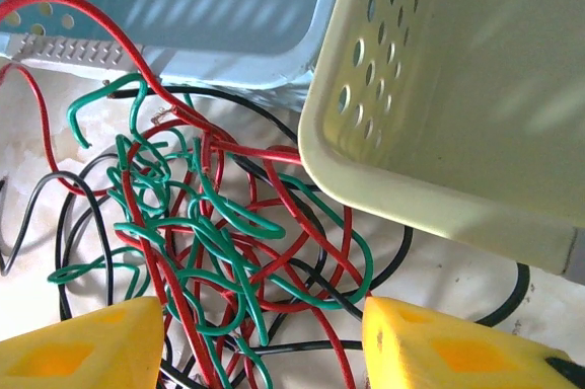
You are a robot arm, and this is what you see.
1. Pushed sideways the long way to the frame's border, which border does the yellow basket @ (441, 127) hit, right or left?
left
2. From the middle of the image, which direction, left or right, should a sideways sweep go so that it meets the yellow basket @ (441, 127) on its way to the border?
right
